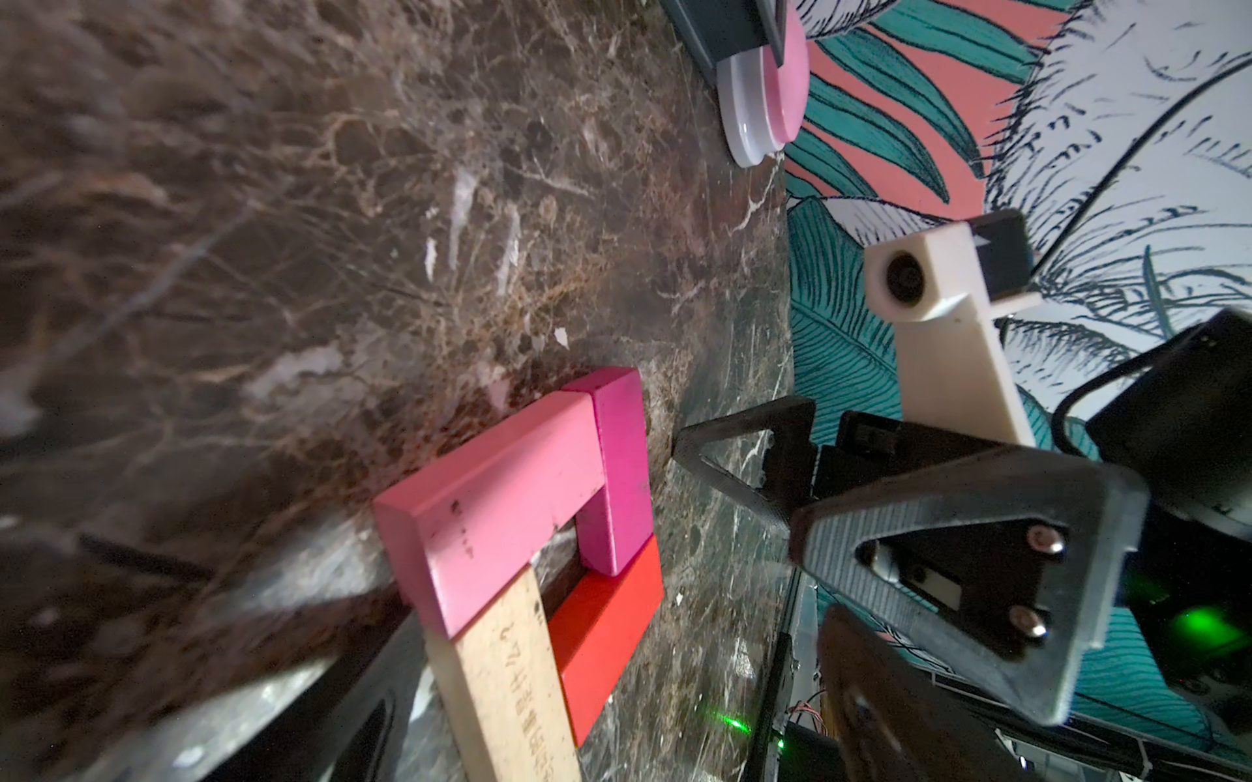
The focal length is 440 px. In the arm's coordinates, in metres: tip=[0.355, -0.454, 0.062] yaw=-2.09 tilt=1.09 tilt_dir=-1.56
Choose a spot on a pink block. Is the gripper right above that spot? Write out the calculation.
Pink block: at (476, 511)
Going straight down, the gripper lands at: (525, 597)
Offset right in the image ≈ -0.017 m
Offset up in the image ≈ 0.024 m
Image right, in the arm's axes = (cos(yaw), sin(yaw)) = (cos(-2.09), sin(-2.09)) = (-0.496, -0.868)
Image up, in the arm's axes = (-sin(yaw), cos(yaw)) = (0.868, -0.496)
Move = offset right * image right + offset up * image up = -0.017 * (-0.496, -0.868) + 0.024 * (0.868, -0.496) = (0.029, 0.003) m
Goal = tip + move = (0.355, -0.454) + (0.029, 0.003) = (0.384, -0.451) m
Distance to move = sqrt(0.029^2 + 0.003^2) = 0.029 m
Lined up (within 0.02 m)? 0.029 >= 0.02, so no
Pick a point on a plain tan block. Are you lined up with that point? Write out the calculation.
Plain tan block: at (497, 680)
Going straight down, the gripper lands at: (525, 597)
Offset right in the image ≈ -0.009 m
Offset up in the image ≈ -0.015 m
Image right, in the arm's axes = (cos(yaw), sin(yaw)) = (cos(-2.09), sin(-2.09)) = (-0.496, -0.868)
Image up, in the arm's axes = (-sin(yaw), cos(yaw)) = (0.868, -0.496)
Move = offset right * image right + offset up * image up = -0.009 * (-0.496, -0.868) + (-0.015) * (0.868, -0.496) = (-0.009, 0.015) m
Goal = tip + move = (0.355, -0.454) + (-0.009, 0.015) = (0.346, -0.439) m
Distance to move = sqrt((-0.009)^2 + 0.015^2) = 0.017 m
Lined up (within 0.02 m)? 0.017 < 0.02, so yes
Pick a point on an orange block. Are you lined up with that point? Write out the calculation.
Orange block: at (597, 625)
Going straight down, the gripper lands at: (525, 597)
Offset right in the image ≈ 0.032 m
Offset up in the image ≈ -0.021 m
Image right, in the arm's axes = (cos(yaw), sin(yaw)) = (cos(-2.09), sin(-2.09)) = (-0.496, -0.868)
Image up, in the arm's axes = (-sin(yaw), cos(yaw)) = (0.868, -0.496)
Move = offset right * image right + offset up * image up = 0.032 * (-0.496, -0.868) + (-0.021) * (0.868, -0.496) = (-0.034, -0.017) m
Goal = tip + move = (0.355, -0.454) + (-0.034, -0.017) = (0.321, -0.471) m
Distance to move = sqrt((-0.034)^2 + (-0.017)^2) = 0.038 m
Lined up (within 0.02 m)? 0.038 >= 0.02, so no
